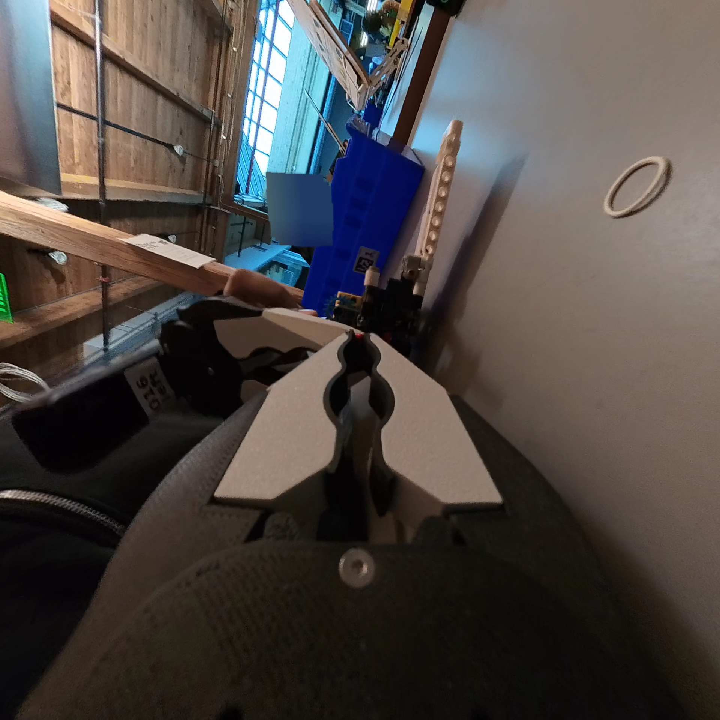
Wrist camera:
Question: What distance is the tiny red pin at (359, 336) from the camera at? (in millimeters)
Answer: about 130 millimeters

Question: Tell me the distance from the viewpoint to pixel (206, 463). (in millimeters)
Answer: about 72 millimeters

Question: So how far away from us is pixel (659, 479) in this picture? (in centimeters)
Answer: about 6.6 centimeters

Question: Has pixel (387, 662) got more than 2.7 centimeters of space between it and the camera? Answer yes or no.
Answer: yes

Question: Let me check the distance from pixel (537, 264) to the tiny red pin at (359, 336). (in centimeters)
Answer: about 7.9 centimeters

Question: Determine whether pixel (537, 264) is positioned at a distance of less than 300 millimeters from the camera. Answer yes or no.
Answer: yes

